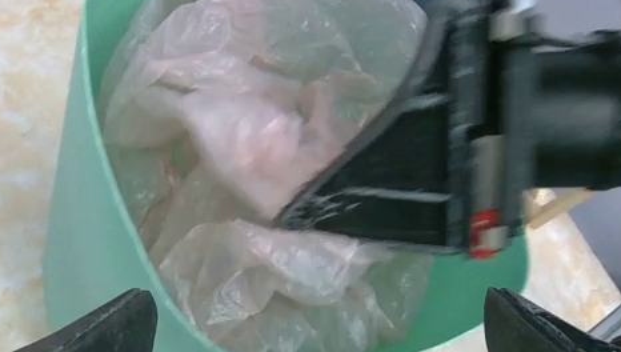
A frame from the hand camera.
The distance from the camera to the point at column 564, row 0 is 821 millimeters.
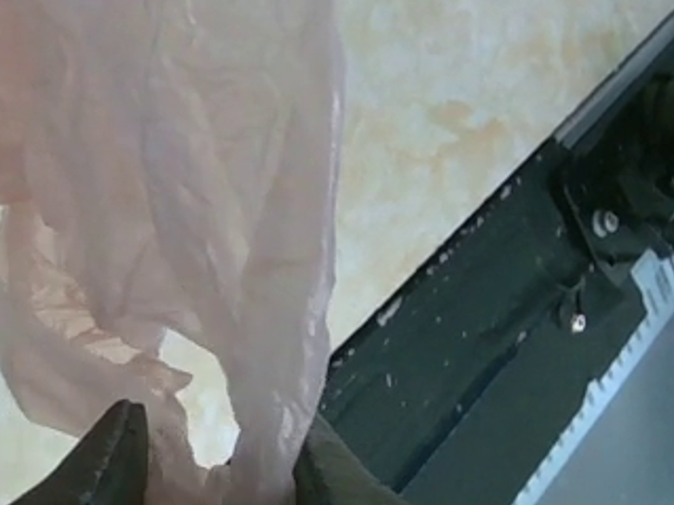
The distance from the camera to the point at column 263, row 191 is 130 millimeters.
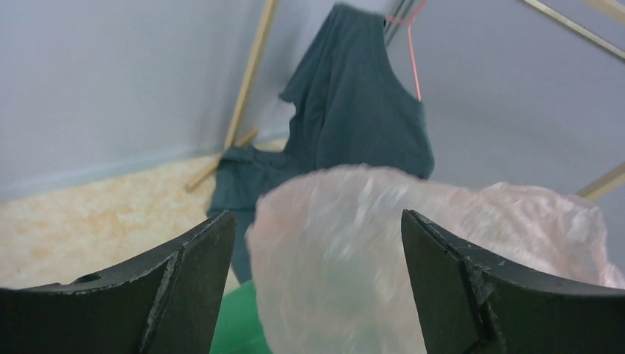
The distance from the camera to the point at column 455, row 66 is 762 millimeters.
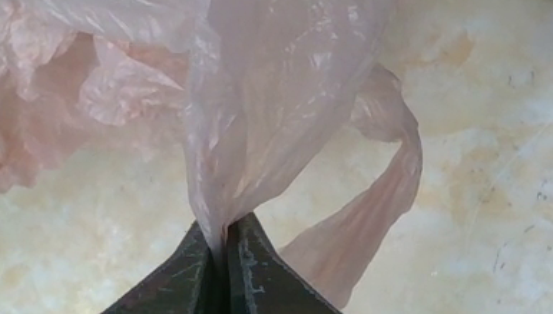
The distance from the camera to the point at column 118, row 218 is 399 millimeters.
